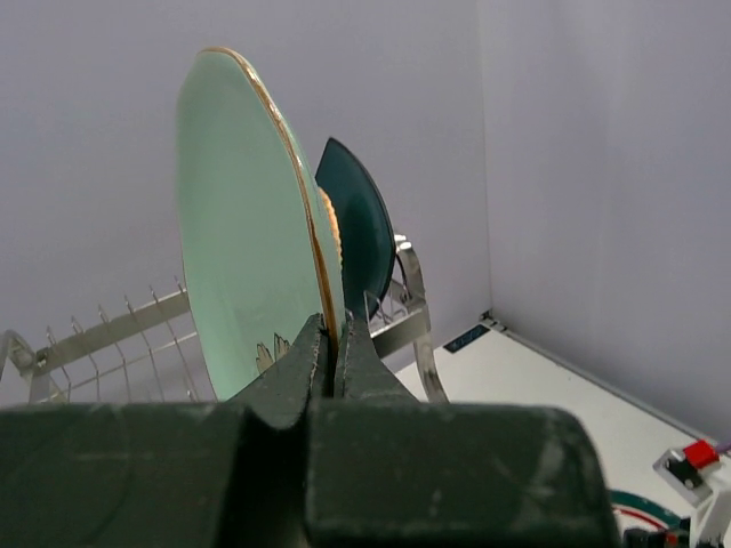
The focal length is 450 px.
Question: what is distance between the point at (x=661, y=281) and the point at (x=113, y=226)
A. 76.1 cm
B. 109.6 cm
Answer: A

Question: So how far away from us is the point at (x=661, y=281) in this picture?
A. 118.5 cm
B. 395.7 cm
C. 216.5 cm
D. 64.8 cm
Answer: D

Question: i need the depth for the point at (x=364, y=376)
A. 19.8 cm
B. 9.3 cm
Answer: B

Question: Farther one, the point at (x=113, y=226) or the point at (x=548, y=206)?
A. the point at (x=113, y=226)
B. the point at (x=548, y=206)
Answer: B

